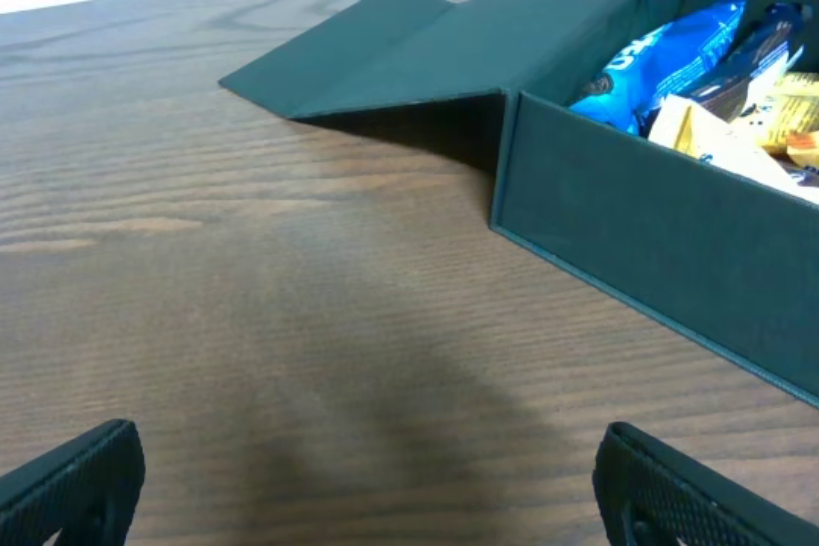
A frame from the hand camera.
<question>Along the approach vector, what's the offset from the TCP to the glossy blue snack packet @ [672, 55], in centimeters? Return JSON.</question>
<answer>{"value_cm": 22.1}</answer>
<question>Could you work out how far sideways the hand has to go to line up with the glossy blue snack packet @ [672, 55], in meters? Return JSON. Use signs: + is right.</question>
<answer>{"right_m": 0.168}</answer>
